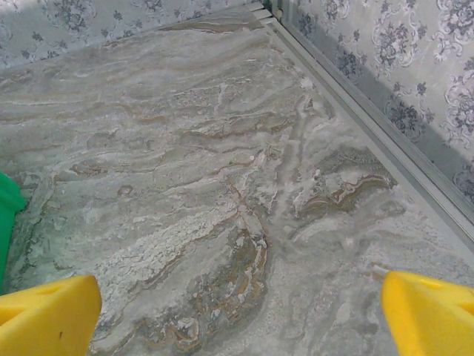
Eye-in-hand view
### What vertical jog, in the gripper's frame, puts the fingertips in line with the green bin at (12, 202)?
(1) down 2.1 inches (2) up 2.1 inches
(1) down 2.1 inches

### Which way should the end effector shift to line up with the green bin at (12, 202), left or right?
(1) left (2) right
(1) left

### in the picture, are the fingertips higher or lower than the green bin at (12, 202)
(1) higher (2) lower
(2) lower

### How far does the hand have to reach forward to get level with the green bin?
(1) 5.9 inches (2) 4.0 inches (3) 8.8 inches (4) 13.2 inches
(1) 5.9 inches

